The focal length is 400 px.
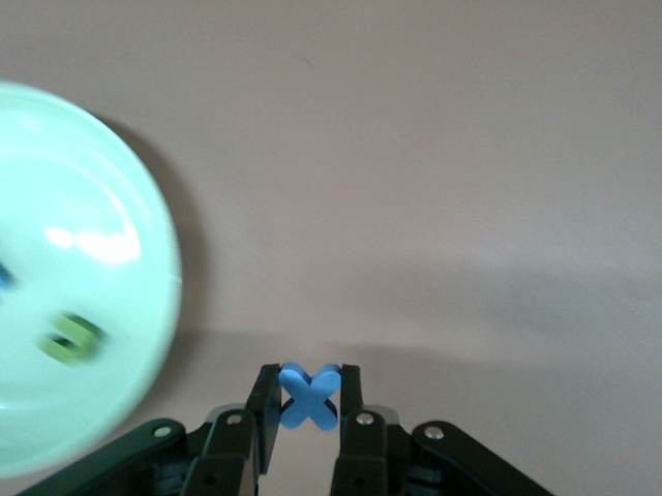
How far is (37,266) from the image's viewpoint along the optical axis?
225 millimetres

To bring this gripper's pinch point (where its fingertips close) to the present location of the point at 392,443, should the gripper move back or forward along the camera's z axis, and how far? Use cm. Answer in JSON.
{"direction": "back", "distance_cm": 5.2}

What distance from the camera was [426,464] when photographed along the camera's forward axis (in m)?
0.104

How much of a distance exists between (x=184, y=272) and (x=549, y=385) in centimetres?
21.8

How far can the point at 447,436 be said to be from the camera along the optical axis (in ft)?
0.352

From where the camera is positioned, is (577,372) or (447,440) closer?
(447,440)

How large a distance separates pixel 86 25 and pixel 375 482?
28.1 cm

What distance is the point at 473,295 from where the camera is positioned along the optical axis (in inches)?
8.97

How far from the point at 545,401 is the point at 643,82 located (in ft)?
0.635

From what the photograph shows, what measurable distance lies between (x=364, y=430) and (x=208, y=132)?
7.32 inches

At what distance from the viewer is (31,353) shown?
0.732 feet

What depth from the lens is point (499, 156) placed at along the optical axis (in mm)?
230

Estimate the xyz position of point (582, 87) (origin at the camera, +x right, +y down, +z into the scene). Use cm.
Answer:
(14.5, -9.6, 23.1)

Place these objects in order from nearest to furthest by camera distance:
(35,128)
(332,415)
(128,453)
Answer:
(128,453) → (332,415) → (35,128)

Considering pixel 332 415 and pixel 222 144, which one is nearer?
pixel 332 415

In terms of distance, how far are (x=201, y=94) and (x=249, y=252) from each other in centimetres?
9.6

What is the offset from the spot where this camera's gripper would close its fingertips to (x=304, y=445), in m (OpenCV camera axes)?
(-0.006, 0.047, 0.061)

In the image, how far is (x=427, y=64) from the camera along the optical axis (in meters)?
0.232

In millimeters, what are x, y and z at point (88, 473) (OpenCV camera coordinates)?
(-57, 52, 93)

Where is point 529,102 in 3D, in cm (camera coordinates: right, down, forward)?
(11.3, -8.7, 23.1)

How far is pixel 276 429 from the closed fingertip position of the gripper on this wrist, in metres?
0.020

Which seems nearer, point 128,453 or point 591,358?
point 128,453

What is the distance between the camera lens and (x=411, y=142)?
0.230 meters

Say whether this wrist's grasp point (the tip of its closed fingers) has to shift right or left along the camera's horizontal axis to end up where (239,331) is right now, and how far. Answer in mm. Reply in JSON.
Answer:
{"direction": "left", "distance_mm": 43}

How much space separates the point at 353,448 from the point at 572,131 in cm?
22.2

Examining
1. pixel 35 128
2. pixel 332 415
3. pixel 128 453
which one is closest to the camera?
pixel 128 453

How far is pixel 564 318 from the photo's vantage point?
8.97 inches
